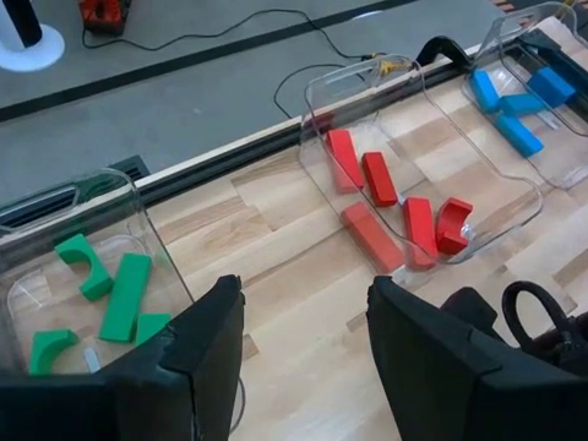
How far should the hand move laterally to line up with the red block at (360, 222)? (in inches) Count right as positive.
Answer: 3.8
